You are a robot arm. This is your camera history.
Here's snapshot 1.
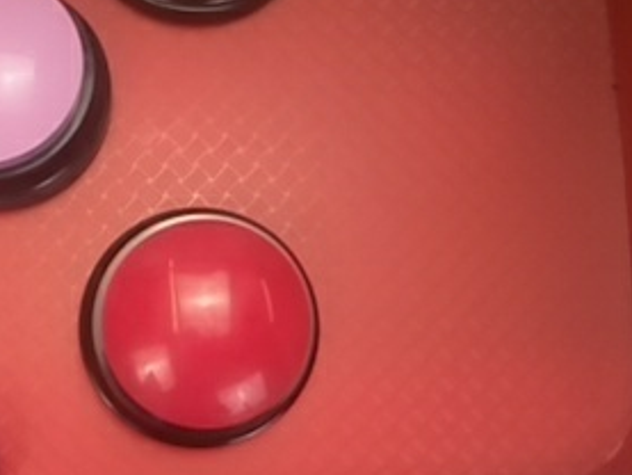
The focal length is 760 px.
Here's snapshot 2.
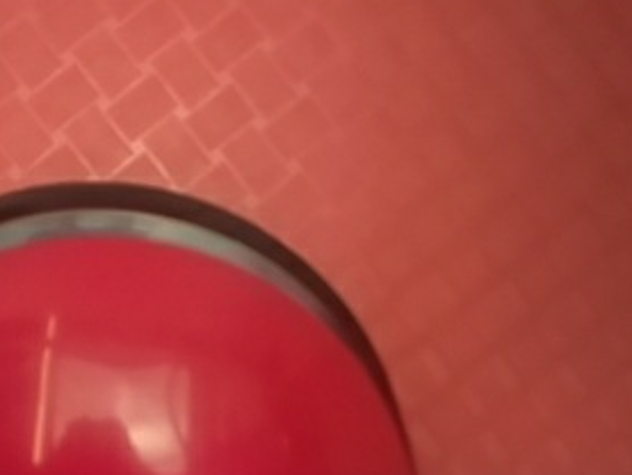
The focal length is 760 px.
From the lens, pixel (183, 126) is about 11.3 centimetres away.
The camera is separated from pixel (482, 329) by 12.3 centimetres.
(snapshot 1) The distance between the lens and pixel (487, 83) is 32.6 centimetres.
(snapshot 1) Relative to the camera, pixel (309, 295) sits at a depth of 26.7 centimetres.
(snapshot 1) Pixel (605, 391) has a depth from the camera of 31.4 centimetres.
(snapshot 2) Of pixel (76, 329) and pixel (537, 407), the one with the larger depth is pixel (537, 407).
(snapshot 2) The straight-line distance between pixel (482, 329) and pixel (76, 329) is 7.0 centimetres.
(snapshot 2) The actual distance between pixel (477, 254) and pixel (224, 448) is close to 6.1 centimetres.
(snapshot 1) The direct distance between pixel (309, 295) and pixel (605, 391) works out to 13.0 centimetres.
